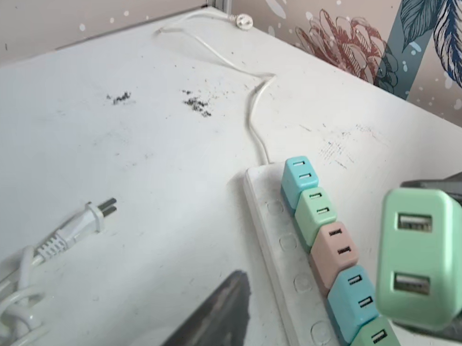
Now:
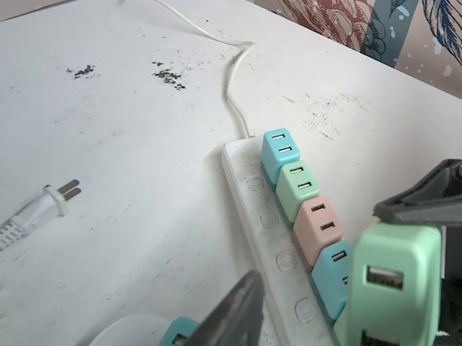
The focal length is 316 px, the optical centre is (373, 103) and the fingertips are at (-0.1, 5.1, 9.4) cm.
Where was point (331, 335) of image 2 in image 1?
out of view
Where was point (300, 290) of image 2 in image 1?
[316, 313]
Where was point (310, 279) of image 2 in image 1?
[326, 303]
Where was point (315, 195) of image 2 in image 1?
[332, 220]
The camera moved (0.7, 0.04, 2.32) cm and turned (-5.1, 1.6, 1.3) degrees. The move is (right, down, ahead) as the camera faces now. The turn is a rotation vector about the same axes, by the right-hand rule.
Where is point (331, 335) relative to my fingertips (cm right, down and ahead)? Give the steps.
In image 1: out of view, so can't triangulate
Estimated depth ≈ 24.7 cm
Right of the camera ≈ -3.3 cm
Down from the camera ≈ 17.0 cm
From the fingertips = (right, down, depth) - fingertips = (-3.3, 17.0, 24.7) - (-0.1, 5.1, 9.4) = (-3.2, 11.9, 15.3) cm
Between the fingers? no
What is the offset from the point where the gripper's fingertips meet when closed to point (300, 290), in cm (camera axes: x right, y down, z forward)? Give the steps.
In image 1: (316, 313)
Lens distortion: small
Corrected for the turn = (316, 313) rotated by (5.1, -1.6, -1.3) degrees = (314, 277)
Shift in x = 314 - 300 = 14 px
Pixels from centre = 314 - 373 = -59 px
Depth = (focal length · move right - pixels from centre · move ahead) / shift = (316 · 0.7 - (-59) · 2.32) / 14 = (221.2 - (-136.88)) / 14 = 358.08 / 14 = 25.6 cm
Right of the camera ≈ -5.9 cm
Down from the camera ≈ 14.2 cm
From the fingertips = (right, down, depth) - fingertips = (-5.9, 14.2, 25.6) - (-0.1, 5.1, 9.4) = (-5.8, 9.1, 16.2) cm
Between the fingers? no
